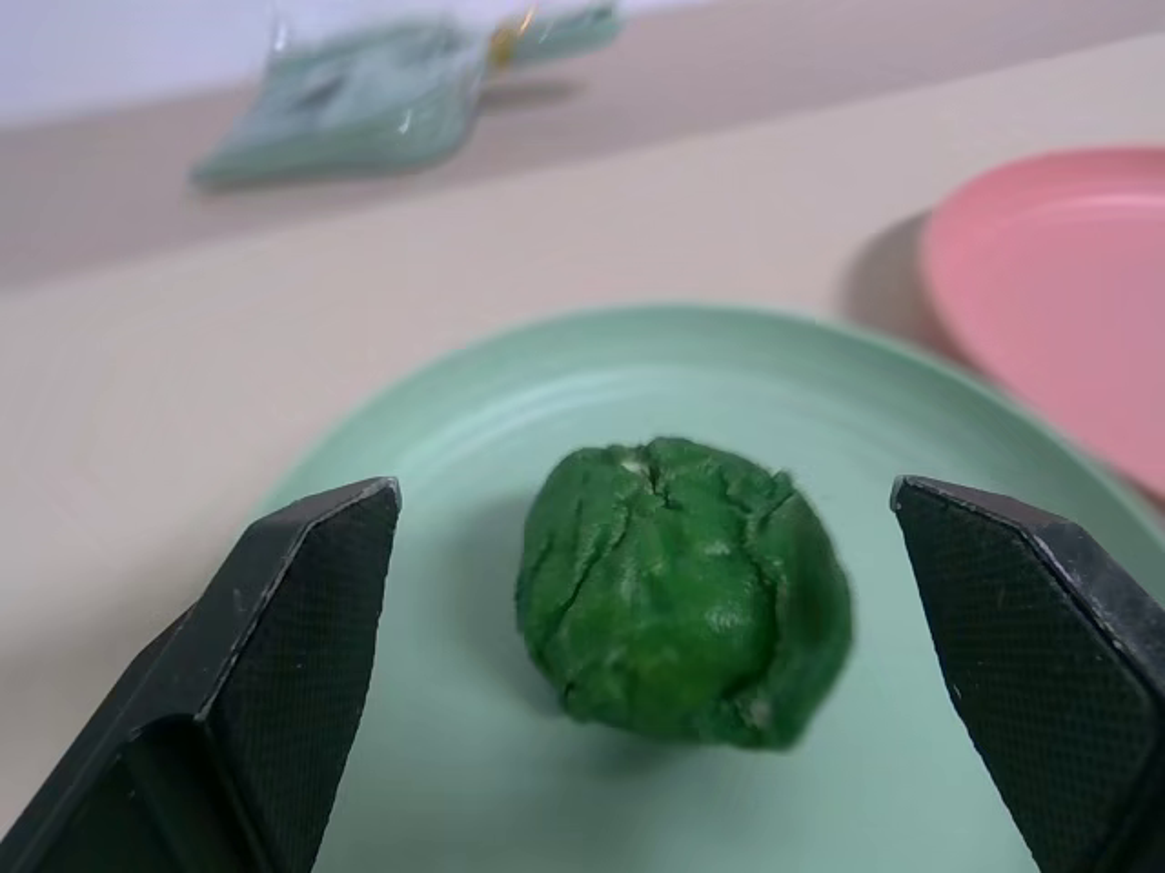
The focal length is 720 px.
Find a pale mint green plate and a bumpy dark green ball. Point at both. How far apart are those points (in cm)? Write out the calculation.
Pale mint green plate: pixel (455, 417), depth ≈ 19.4 cm
Bumpy dark green ball: pixel (681, 592), depth ≈ 11.3 cm
Offset in the image plane ≈ 5.8 cm
Depth offset = 19.4 - 11.3 = 8.1 cm
Distance = sqrt(offset in the image plane^2 + depth offset^2) = sqrt(5.8^2 + 8.1^2) = 10.0 cm
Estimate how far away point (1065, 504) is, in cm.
15.6
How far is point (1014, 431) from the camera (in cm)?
16.7
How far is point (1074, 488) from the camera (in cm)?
15.6
